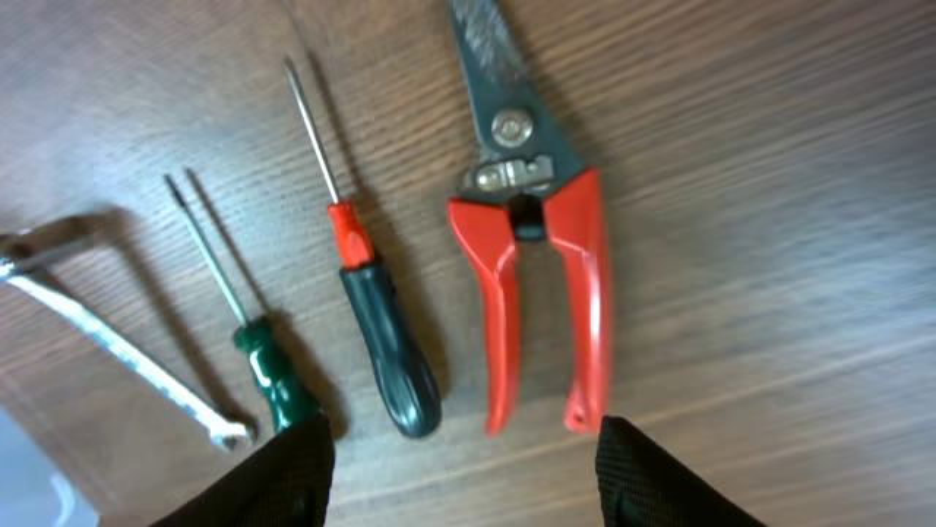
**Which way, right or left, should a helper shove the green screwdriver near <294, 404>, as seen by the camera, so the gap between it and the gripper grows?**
Left

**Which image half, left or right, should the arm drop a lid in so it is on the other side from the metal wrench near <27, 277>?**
Right

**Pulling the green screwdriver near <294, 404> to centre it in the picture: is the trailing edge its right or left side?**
Left

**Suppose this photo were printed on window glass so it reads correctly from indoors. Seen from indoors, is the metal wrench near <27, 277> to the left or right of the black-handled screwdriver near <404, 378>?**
Left

